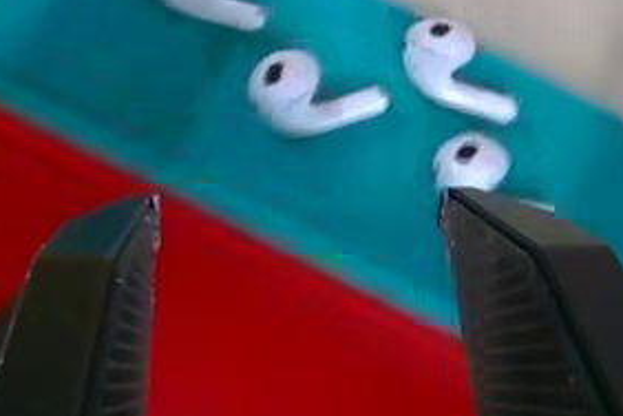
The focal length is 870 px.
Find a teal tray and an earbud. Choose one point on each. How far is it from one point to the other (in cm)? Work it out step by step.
Teal tray: at (151, 60), depth: about 20.6 cm
Earbud: at (440, 47), depth: about 21.2 cm
Difference in the image plane: about 7.0 cm
Depth difference = 21.2 - 20.6 = 0.6 cm
Total distance = sqrt(difference in the image plane^2 + depth difference^2) = sqrt(7.0^2 + 0.6^2) = 7.0 cm
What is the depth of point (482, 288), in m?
0.088
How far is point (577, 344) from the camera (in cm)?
6.6
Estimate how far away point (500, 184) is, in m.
0.214
